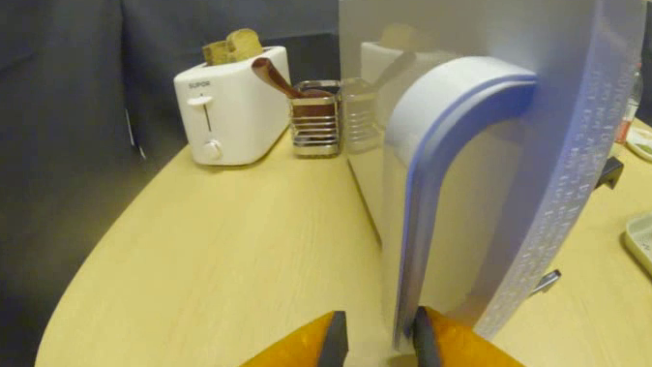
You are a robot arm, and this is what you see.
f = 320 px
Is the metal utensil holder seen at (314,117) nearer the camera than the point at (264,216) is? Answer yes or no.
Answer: No.
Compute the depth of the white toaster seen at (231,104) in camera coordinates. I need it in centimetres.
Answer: 40.9 centimetres.
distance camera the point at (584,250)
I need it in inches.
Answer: 9.7 inches.
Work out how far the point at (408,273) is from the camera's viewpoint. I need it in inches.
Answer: 3.8 inches.
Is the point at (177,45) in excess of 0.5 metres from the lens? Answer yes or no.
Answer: Yes.
